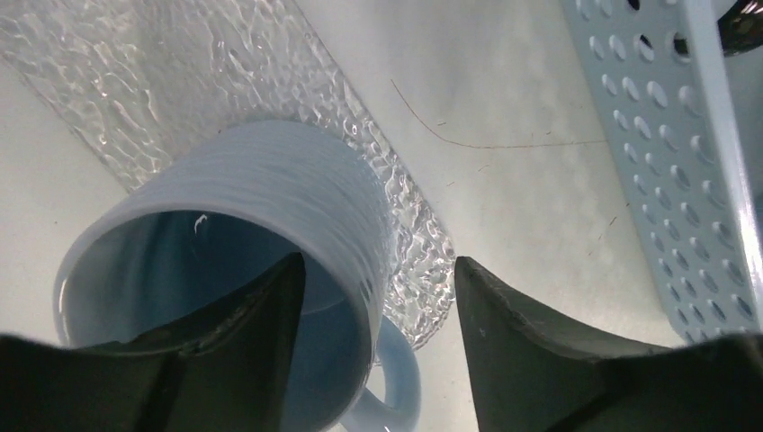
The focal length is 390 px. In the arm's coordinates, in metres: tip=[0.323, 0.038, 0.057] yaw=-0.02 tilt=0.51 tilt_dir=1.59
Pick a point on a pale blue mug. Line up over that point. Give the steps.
Pale blue mug: at (271, 193)
Where the gripper would land: (380, 266)
Error right in the image ≈ -0.028 m
Error up in the image ≈ 0.039 m
Image right, in the arm's axes = (cos(yaw), sin(yaw)) = (cos(-0.02), sin(-0.02)) = (1.000, -0.020)
Image up, in the arm's axes = (-sin(yaw), cos(yaw)) = (0.020, 1.000)
Move = error right · image right + error up · image up = -0.028 · (1.000, -0.020) + 0.039 · (0.020, 1.000) = (-0.027, 0.040) m
New position = tip + move = (0.323, 0.038) + (-0.027, 0.040) = (0.296, 0.078) m
Length of the move = √((-0.027)² + 0.040²) = 0.048 m
Lined up before moving (within 0.02 m)? 0.048 ≥ 0.02, so no
